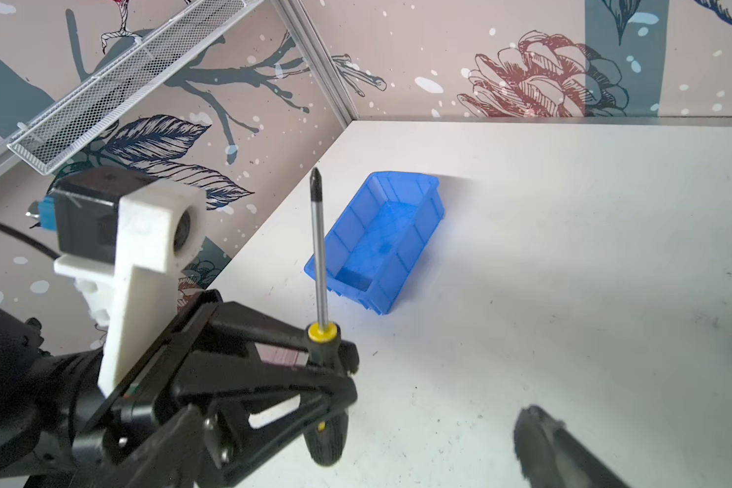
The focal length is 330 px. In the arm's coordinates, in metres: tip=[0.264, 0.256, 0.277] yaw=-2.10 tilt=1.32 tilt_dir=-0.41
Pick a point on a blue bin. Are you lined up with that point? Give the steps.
Blue bin: pixel (380, 232)
Where the gripper would land if lowered vertically: below the image
Offset right in the image ≈ -0.078 m
Offset up in the image ≈ 0.360 m
Image right, in the arm's axes = (cos(yaw), sin(yaw)) = (cos(-2.10), sin(-2.10)) = (-0.505, -0.863)
Image up, in the arm's axes = (-sin(yaw), cos(yaw)) = (0.863, -0.505)
Move = offset right * image right + offset up * image up = -0.078 * (-0.505, -0.863) + 0.360 * (0.863, -0.505) = (0.350, -0.114) m
Goal = tip + move = (0.264, 0.256) + (0.350, -0.114) = (0.614, 0.142) m
Distance to move = sqrt(0.350^2 + (-0.114)^2) = 0.368 m
Lined up (within 0.02 m)? 0.368 >= 0.02, so no
